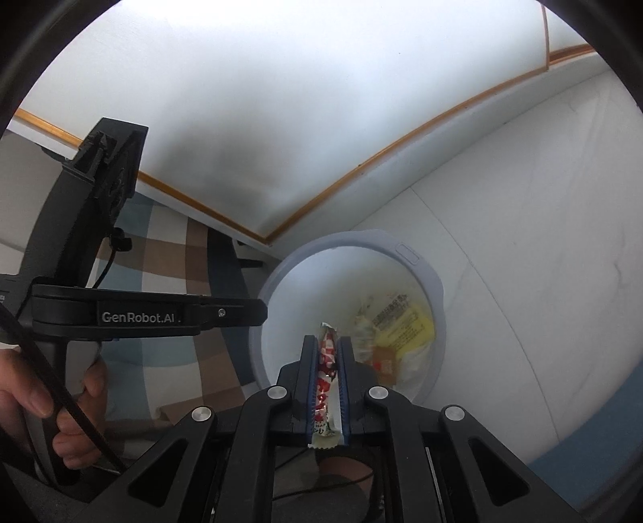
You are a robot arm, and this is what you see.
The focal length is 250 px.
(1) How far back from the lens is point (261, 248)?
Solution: 41.2 centimeters.
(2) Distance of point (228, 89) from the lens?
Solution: 18.2 centimeters.
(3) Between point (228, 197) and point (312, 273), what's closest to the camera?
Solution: Point (312, 273).
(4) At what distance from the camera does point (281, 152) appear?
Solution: 27.6 centimeters.
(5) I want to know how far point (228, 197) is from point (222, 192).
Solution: 1.3 centimeters.
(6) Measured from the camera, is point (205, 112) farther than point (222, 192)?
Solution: No.
